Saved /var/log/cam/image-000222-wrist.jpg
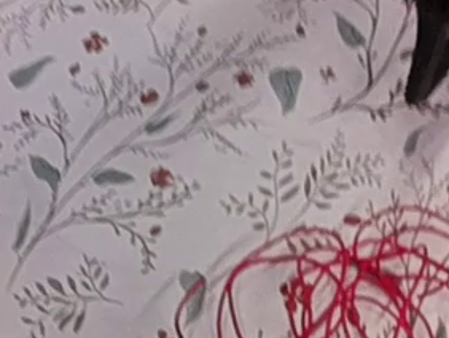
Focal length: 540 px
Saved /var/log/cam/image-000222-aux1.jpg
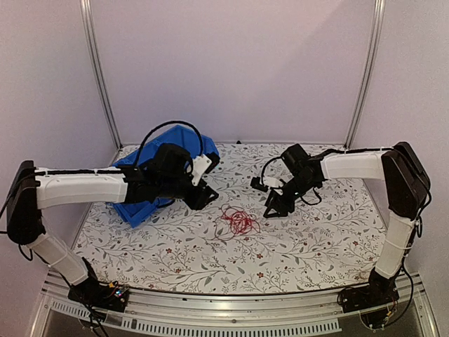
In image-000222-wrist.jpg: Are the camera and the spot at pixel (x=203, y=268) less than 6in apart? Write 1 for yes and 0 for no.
0
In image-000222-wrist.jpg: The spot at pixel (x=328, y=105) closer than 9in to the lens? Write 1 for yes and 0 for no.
0
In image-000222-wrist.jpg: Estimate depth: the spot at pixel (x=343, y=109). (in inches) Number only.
11.9
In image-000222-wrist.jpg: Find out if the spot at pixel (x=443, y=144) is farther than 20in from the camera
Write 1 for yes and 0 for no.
0
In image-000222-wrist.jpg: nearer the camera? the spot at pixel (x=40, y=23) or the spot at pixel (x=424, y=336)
spot at pixel (x=424, y=336)
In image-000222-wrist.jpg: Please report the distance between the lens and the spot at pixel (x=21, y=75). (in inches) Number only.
12.9
